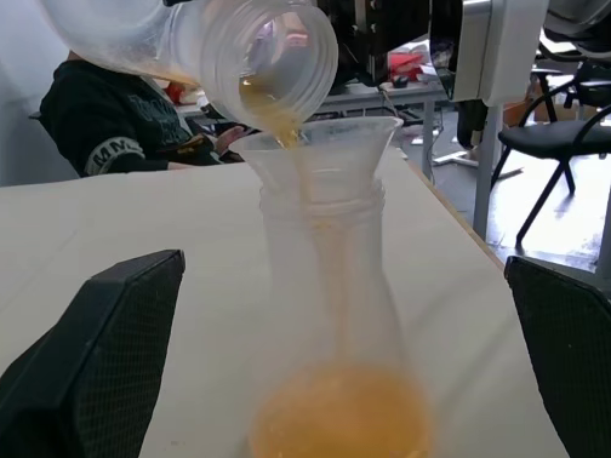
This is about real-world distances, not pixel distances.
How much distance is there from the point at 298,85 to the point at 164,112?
96.8cm

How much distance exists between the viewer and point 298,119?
173 millimetres

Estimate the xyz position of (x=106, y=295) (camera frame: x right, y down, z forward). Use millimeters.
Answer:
(-30, 10, 72)

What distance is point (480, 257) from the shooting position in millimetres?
408

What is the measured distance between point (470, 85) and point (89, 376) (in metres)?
0.143

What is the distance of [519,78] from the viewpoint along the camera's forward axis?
148 millimetres

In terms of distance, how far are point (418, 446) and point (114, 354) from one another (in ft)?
0.658

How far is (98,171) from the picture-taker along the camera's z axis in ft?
2.974

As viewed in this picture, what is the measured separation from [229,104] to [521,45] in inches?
3.89

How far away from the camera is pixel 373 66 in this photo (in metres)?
0.184

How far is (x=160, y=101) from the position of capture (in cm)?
107.6

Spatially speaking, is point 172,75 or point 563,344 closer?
point 563,344

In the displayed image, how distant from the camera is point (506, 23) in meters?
0.136

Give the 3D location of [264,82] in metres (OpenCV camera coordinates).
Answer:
(-0.015, -0.052, 0.173)

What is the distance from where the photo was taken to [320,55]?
16.5 cm

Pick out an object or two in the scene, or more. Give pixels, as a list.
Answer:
- small clear funnel (318, 147)
- clear bottle (337, 274)

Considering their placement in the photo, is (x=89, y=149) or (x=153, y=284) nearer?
(x=153, y=284)
